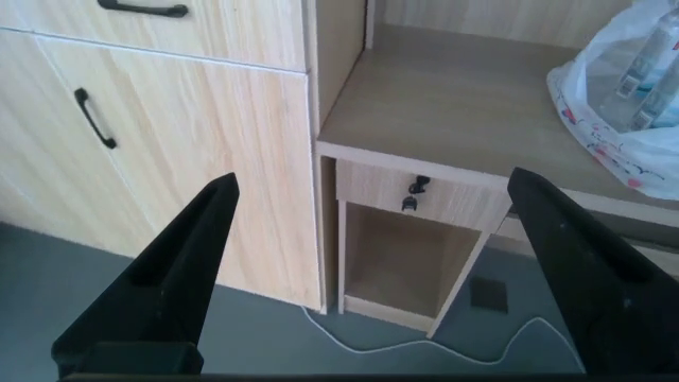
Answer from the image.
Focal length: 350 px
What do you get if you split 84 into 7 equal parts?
12 in each part

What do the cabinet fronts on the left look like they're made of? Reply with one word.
Wood

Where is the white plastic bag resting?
It is on the wooden desktop, at the right side of the view.

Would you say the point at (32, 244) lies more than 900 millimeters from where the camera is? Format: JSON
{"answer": true}

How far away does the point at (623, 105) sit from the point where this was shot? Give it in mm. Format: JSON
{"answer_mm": 561}

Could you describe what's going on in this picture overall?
Two dark gripper fingers reach into view in front of pale wood-look furniture, with cabinets on the left and a desk-like surface on the right. Below the surface is a small unit with an open compartment, and a thin white cable runs along the grey floor. A plastic bag with clear bottles sits at the upper right.

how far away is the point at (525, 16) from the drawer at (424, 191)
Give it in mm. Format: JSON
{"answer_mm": 483}

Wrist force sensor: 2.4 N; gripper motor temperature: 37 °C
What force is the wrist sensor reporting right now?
The wrist sensor is reporting a force of 2.4 N.

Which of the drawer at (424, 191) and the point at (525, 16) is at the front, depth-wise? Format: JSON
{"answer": "drawer at (424, 191)"}

